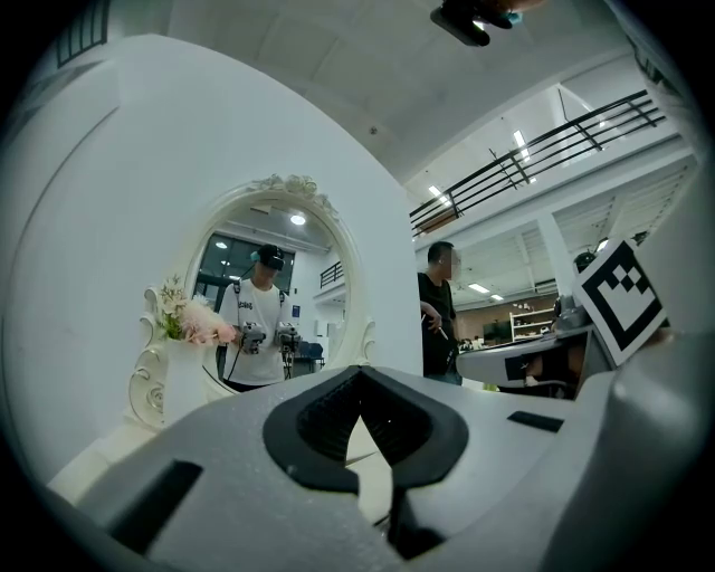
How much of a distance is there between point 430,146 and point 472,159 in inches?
48.43

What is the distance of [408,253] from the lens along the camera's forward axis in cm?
81.9

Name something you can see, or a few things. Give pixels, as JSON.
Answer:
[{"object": "mirror", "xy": [275, 302]}]

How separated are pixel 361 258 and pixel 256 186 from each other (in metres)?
0.401

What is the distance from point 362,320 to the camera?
1.690ft

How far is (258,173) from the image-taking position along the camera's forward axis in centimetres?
41.2

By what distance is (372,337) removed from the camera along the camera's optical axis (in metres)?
0.523

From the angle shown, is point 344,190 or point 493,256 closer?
point 344,190

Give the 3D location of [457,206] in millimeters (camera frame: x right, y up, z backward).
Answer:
(1772, 1390, -2596)

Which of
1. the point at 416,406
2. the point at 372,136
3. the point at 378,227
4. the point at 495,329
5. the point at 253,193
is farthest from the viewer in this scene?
the point at 495,329

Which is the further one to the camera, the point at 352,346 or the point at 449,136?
the point at 449,136

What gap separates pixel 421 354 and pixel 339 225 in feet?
2.145

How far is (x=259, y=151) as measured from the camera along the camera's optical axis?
0.427 metres

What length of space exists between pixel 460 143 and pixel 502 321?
5388 mm

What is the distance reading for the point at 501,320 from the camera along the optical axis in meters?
4.588

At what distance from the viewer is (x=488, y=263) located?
2.944 meters

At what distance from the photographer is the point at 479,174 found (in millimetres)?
2231

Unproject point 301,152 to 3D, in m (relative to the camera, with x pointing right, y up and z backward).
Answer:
(-0.218, 0.504, -0.531)
